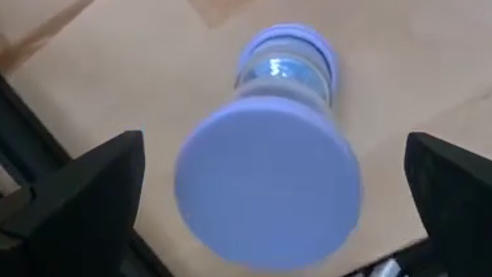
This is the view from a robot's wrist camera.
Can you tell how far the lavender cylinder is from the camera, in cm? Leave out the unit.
9.6
